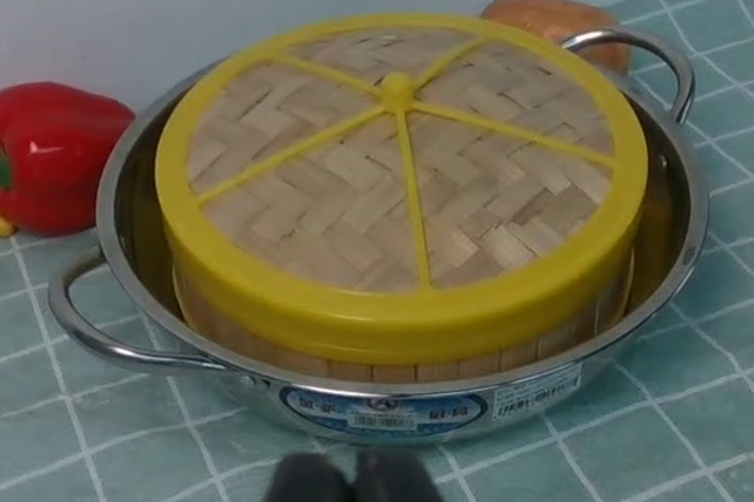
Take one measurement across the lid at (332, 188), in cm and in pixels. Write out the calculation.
Physical span ≈ 20.8 cm
Endpoints: (158, 188), (643, 188)
Apparent span = 643 - 158 = 485 px
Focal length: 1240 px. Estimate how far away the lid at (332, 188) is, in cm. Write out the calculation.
Depth = focal length × physical span / apparent span = 1240 × 20.8 / 485 = 53.2 cm
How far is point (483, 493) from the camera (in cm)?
51.6
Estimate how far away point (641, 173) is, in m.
0.530
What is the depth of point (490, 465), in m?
0.527
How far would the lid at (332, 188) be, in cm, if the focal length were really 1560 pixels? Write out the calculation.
Depth = focal length × physical span / apparent span = 1560 × 20.8 / 485 = 66.9 cm
